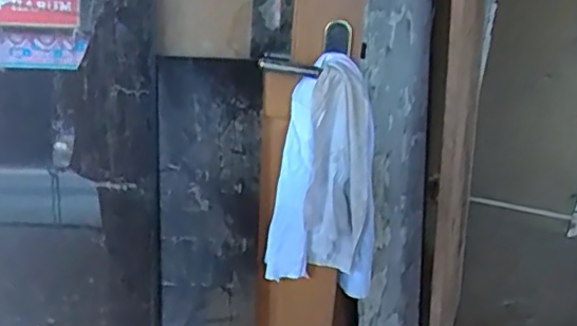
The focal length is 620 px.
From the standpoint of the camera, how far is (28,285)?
1080mm

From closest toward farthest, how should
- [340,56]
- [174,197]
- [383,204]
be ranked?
1. [340,56]
2. [174,197]
3. [383,204]

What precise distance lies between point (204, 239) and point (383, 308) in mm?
654

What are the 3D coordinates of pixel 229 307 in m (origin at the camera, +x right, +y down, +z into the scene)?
(-0.105, 0.257, 1.102)

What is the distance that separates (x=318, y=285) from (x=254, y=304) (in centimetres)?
12.0

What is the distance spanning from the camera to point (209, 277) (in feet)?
3.55

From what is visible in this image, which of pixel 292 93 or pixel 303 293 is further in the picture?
pixel 303 293

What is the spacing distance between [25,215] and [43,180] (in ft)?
0.24

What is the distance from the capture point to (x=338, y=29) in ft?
3.20

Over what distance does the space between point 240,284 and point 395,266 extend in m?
0.58

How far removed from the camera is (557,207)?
6.618 ft

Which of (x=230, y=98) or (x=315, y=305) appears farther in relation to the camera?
(x=315, y=305)

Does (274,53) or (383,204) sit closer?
(274,53)

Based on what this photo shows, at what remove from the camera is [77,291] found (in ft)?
3.57

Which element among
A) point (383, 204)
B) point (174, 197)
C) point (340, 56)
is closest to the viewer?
point (340, 56)

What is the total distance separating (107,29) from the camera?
949 mm

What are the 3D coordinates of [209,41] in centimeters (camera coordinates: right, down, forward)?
(-12.5, -19.2, 98.0)

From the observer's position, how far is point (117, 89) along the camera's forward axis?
0.97 meters

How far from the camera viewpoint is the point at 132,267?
3.505 ft

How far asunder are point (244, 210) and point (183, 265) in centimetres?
14.7

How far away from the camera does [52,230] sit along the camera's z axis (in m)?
1.05

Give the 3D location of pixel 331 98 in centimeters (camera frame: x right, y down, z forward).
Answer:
(6.6, -9.8, 95.1)

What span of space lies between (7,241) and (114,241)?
0.19 meters
